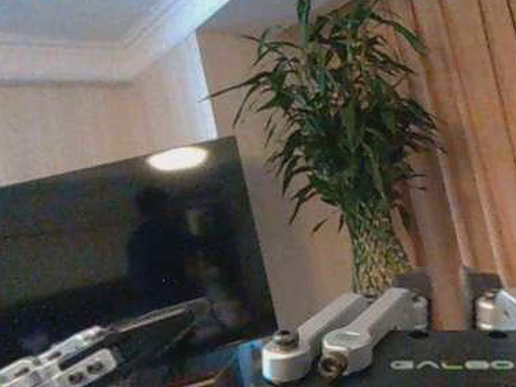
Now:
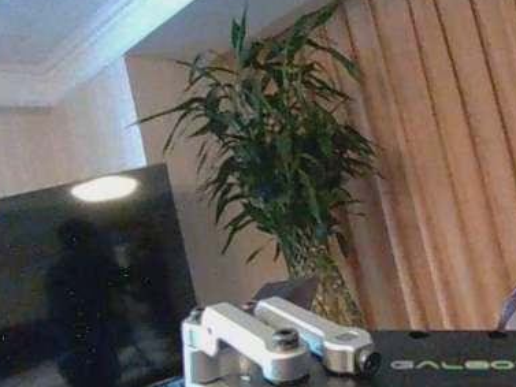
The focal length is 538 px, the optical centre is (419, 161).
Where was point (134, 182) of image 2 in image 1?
[206, 154]
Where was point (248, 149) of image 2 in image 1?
[313, 123]
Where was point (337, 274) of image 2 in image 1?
[399, 246]
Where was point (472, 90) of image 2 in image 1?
out of view
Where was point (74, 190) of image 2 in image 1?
[150, 161]
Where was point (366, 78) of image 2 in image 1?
[429, 51]
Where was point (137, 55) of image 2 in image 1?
[207, 31]
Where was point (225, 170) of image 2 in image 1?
[291, 143]
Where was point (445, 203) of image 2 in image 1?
[507, 178]
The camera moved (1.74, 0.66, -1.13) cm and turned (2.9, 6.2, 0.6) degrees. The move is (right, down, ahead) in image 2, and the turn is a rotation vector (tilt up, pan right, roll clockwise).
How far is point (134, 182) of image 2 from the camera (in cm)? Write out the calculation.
Match in image 1: (206, 154)
Lens distortion: small
With the camera's turn undone = (206, 154) rotated by (-2.9, -6.2, -0.6) degrees = (135, 184)
Parallax in y = 184 - 182 = 2 px, too small to triangulate
Depth by eye ≈ 235.7 cm
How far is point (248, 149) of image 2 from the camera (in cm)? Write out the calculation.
Match in image 1: (313, 123)
Lens distortion: small
With the camera's turn undone = (313, 123) rotated by (-2.9, -6.2, -0.6) degrees = (251, 151)
Parallax in x = 251 - 248 = 3 px, too small to triangulate
Depth by eye ≈ 214.3 cm
